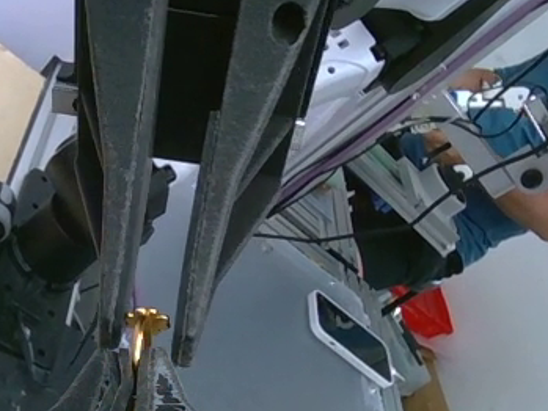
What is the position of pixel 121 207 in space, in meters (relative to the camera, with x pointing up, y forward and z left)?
(-0.001, 0.149, 0.035)

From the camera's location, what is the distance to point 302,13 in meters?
0.156

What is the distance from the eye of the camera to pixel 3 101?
0.643 meters

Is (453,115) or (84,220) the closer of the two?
(84,220)

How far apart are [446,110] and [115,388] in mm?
734

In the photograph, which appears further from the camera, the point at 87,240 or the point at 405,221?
the point at 405,221

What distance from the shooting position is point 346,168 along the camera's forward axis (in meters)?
1.303

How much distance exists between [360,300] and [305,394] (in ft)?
0.908

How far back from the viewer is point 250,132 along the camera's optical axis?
0.507ft

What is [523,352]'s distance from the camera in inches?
105.98

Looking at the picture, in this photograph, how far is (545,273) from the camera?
111.21 inches

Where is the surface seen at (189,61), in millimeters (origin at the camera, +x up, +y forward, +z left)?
(38, 179, 23)

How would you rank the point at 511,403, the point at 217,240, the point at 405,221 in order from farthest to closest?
the point at 511,403 → the point at 405,221 → the point at 217,240

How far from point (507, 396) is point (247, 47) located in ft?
8.969

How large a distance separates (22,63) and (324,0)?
61.4 centimetres

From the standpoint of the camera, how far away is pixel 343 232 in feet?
3.565

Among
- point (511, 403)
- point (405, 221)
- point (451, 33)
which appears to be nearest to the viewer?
point (451, 33)

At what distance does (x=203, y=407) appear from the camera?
59.9 centimetres

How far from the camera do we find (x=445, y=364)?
112.45 inches

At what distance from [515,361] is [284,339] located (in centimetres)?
215.8

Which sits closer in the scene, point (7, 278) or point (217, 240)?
point (217, 240)

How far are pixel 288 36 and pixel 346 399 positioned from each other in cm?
70.8

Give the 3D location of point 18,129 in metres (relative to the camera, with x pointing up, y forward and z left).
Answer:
(0.075, 0.635, 0.250)
